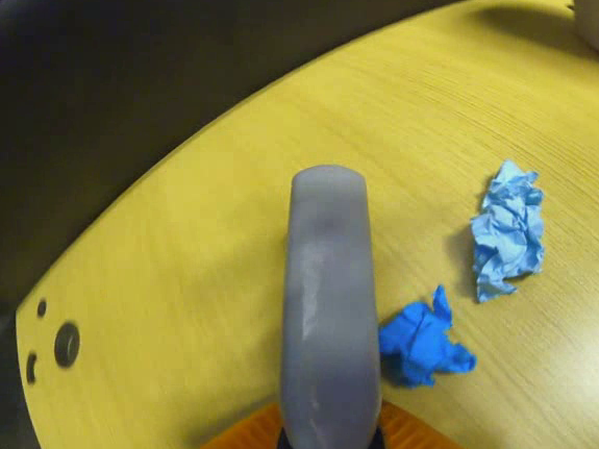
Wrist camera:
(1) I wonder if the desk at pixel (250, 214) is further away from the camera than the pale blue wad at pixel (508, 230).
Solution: yes
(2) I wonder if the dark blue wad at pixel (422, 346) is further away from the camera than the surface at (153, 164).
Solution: no
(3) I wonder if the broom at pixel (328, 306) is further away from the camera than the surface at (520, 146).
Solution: no
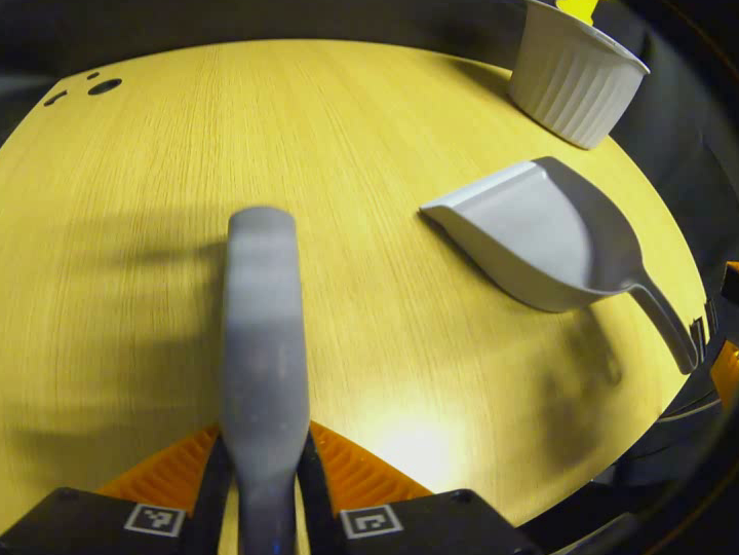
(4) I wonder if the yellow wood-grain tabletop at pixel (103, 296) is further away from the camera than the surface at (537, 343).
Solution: no
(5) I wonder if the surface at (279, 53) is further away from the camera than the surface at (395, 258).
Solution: yes
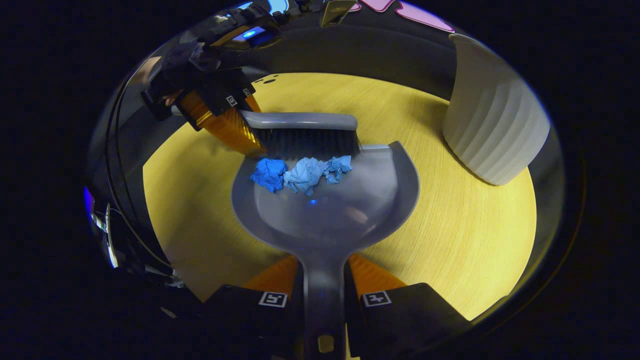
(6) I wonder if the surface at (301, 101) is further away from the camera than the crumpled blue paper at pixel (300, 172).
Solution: yes
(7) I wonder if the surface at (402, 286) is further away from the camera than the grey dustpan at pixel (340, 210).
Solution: no
